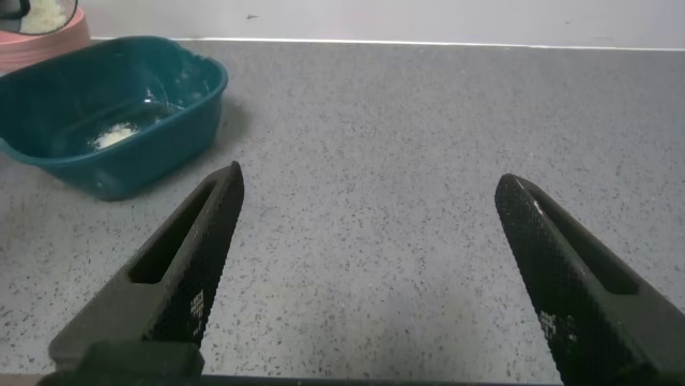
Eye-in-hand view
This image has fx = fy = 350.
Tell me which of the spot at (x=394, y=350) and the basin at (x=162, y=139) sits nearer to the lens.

spot at (x=394, y=350)

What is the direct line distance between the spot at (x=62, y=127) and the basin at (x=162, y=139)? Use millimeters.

172

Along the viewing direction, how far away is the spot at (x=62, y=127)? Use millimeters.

399

